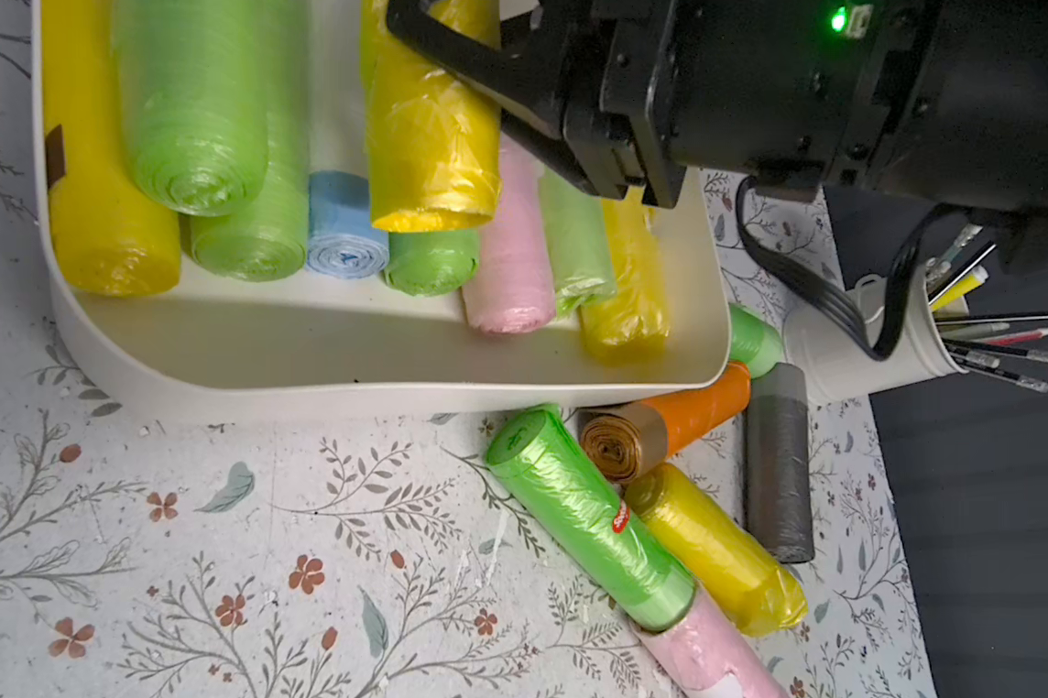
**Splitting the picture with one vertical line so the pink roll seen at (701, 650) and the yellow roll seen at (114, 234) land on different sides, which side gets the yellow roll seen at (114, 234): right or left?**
left

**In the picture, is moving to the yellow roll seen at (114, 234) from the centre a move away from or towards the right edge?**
away from

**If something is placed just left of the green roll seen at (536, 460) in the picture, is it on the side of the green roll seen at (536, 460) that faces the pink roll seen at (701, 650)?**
no

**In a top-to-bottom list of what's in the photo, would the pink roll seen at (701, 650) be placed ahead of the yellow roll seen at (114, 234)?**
no

